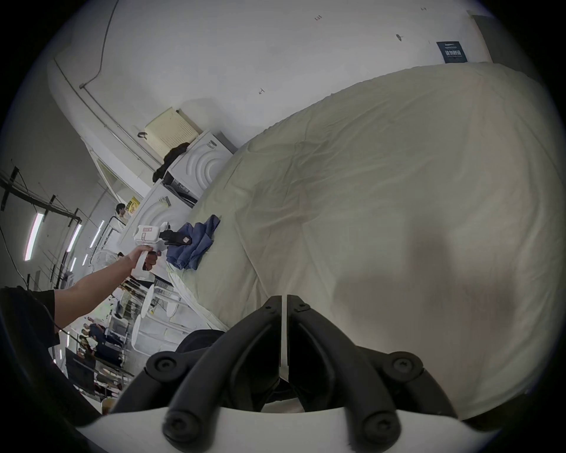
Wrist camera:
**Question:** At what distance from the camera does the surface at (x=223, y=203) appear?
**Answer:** Estimated at 605 mm.

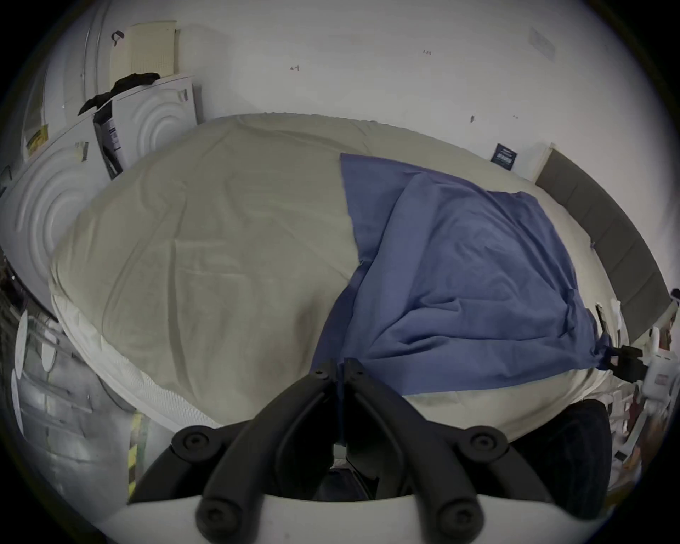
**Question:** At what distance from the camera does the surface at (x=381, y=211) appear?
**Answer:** Estimated at 274 mm.

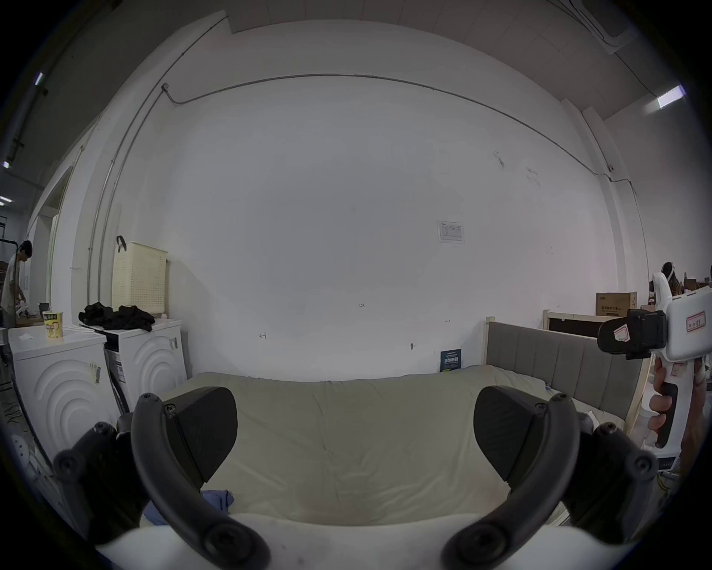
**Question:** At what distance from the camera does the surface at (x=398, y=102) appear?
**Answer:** Estimated at 1432 mm.

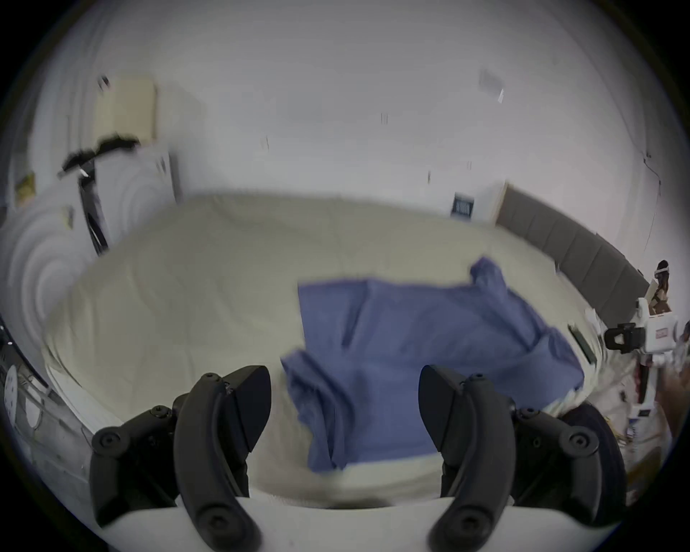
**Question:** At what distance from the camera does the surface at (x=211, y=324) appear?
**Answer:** Estimated at 293 mm.

